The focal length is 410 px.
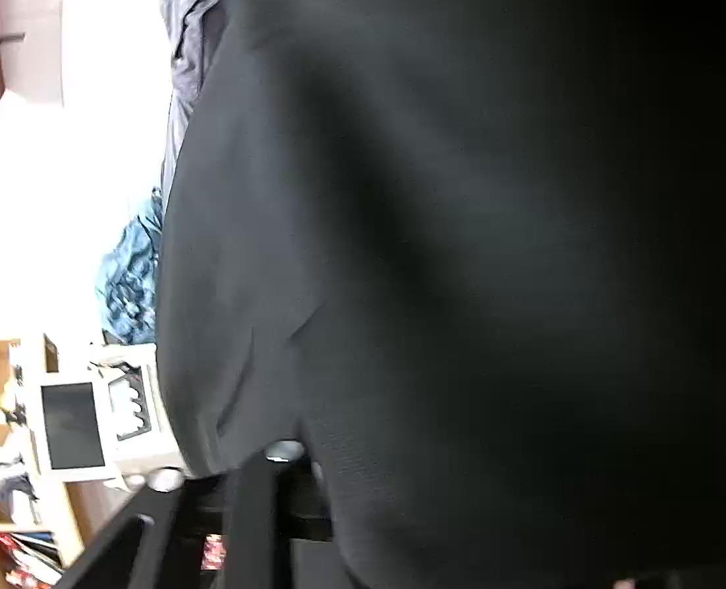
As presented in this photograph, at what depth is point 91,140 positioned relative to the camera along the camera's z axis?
138.1 centimetres

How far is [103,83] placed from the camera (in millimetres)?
1170

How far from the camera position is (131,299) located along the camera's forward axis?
1503 mm

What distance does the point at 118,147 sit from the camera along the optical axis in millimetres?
1486

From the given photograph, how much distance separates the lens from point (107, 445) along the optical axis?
1021 millimetres

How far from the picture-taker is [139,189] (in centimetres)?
176.2

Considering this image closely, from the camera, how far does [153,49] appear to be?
114.2cm

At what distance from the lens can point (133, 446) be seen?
3.294 feet
